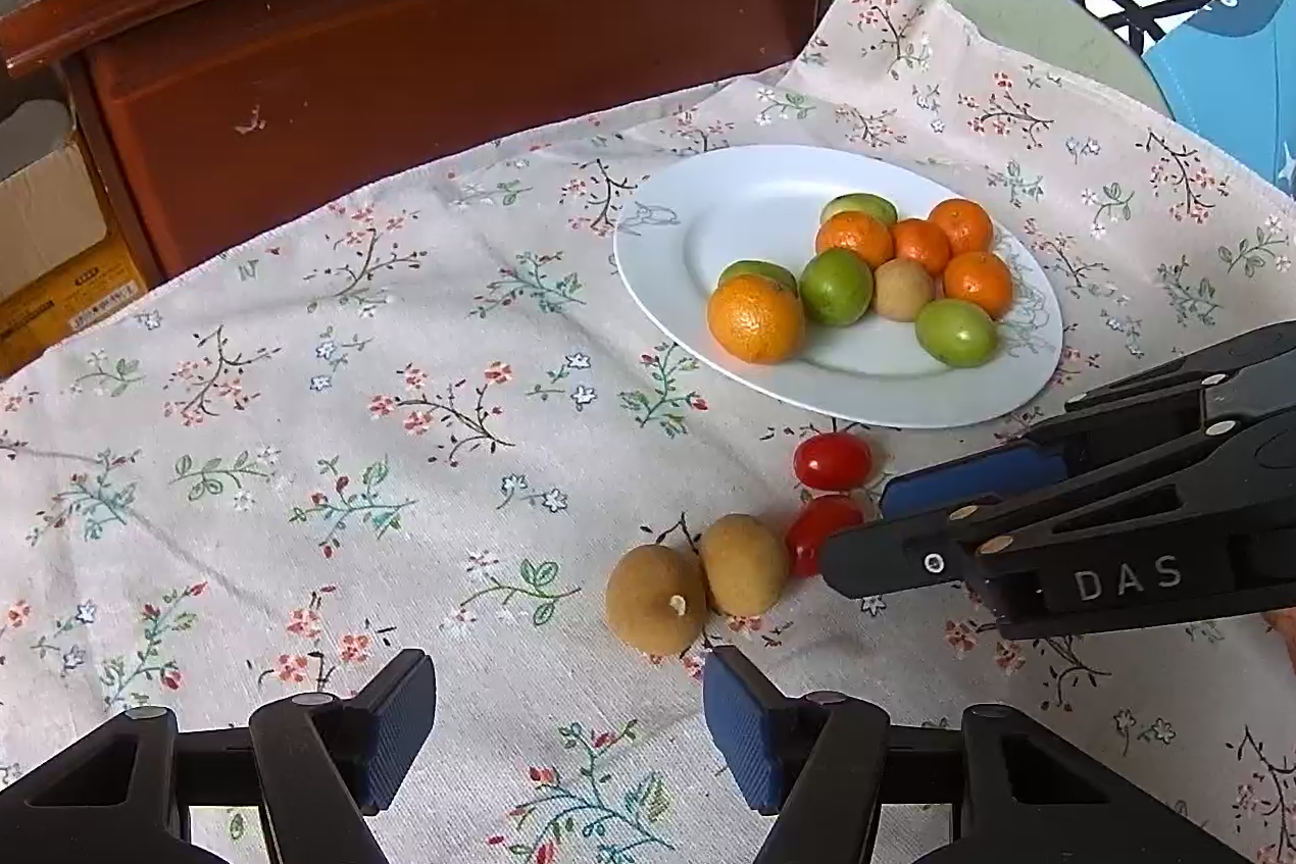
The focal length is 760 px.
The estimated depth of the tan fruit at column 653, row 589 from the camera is 20 centimeters.
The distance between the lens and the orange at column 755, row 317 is 25 centimeters.
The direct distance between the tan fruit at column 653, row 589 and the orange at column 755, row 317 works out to 11 centimeters.
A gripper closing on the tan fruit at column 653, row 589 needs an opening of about 3 centimeters.
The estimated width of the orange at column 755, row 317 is 4 centimeters.
